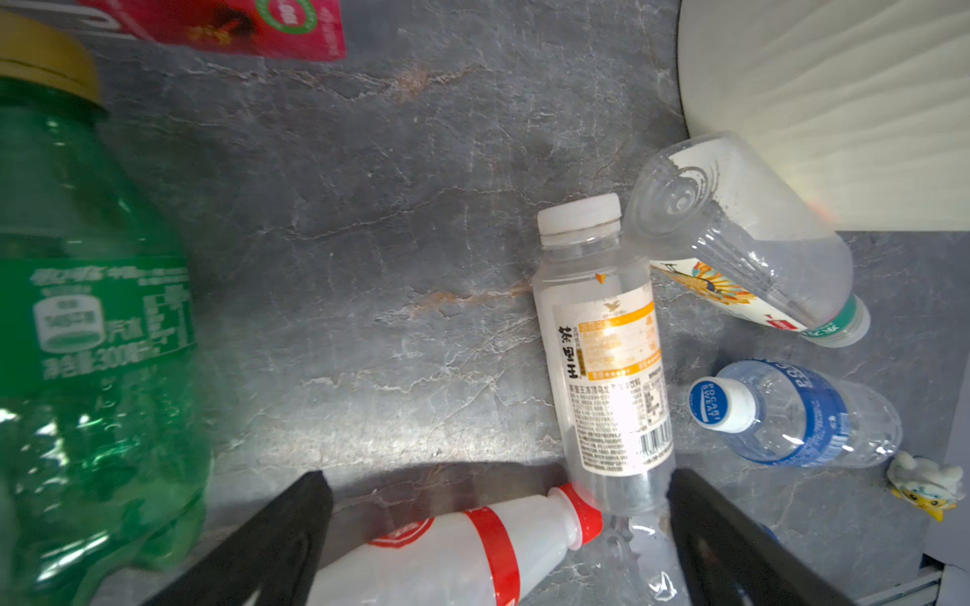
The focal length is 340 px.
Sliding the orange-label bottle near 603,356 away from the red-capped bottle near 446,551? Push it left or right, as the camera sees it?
right

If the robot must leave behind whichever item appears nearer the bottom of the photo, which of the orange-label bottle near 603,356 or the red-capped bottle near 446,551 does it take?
the orange-label bottle

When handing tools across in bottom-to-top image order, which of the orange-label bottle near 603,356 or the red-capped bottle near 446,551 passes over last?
the orange-label bottle

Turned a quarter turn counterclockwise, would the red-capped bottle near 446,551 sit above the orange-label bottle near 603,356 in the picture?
no

